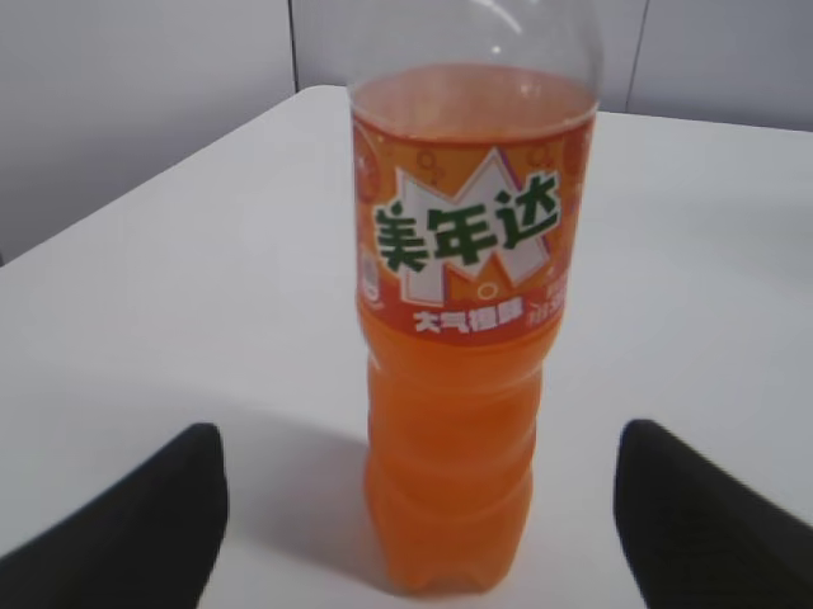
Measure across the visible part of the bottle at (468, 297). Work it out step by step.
Real span ≈ 5.7 cm
Opposite edges: (356, 297), (565, 297)
Span in the image = 565 - 356 = 209 px
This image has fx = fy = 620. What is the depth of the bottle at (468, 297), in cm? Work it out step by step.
Distance from the camera = focal length * real span / span in the image = 620 * 5.7 / 209 = 16.9 cm
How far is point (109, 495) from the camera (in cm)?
9.1
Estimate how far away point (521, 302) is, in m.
0.15
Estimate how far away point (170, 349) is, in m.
0.31
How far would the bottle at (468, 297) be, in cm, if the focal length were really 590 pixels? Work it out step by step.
Distance from the camera = focal length * real span / span in the image = 590 * 5.7 / 209 = 16.1 cm
